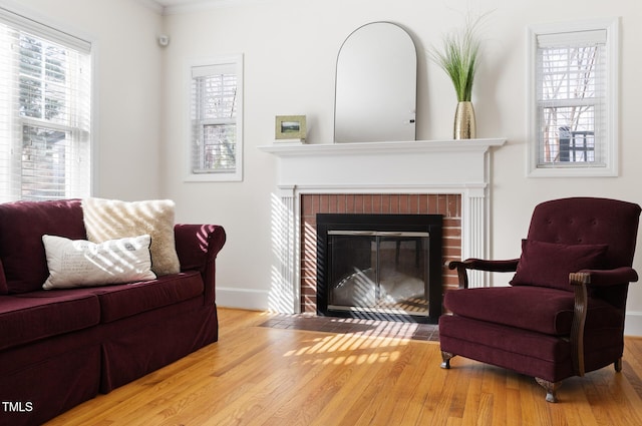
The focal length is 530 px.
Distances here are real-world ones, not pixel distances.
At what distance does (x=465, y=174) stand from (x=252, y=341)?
78.6 inches

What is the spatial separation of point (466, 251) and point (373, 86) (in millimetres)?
1490

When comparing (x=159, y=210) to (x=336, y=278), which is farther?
(x=336, y=278)

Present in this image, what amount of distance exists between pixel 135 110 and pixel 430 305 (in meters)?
3.01

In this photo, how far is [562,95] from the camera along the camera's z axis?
3891 mm

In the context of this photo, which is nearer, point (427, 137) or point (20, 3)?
point (20, 3)

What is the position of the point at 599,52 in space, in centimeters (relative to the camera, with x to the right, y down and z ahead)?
(201, -116, 380)

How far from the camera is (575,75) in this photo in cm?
386

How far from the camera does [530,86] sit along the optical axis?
154 inches

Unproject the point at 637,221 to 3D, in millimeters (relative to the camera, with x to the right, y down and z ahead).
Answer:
(1769, 45, 2947)

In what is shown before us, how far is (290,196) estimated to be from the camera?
4.47 meters

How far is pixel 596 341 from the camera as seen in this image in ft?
8.64

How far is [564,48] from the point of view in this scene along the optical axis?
3.87 m

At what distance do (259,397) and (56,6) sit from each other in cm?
315

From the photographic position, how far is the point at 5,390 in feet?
6.69

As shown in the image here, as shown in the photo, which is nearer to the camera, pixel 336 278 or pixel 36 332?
pixel 36 332

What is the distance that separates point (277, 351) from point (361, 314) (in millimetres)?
1148

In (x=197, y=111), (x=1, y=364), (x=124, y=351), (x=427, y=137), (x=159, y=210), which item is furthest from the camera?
(x=197, y=111)

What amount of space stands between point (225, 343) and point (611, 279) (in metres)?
2.33

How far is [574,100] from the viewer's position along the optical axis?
386 centimetres

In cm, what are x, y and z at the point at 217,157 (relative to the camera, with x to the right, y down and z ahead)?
(-95, -51, 483)

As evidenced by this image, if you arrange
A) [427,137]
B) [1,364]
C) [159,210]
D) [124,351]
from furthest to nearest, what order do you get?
[427,137] → [159,210] → [124,351] → [1,364]

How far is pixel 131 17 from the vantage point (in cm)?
455
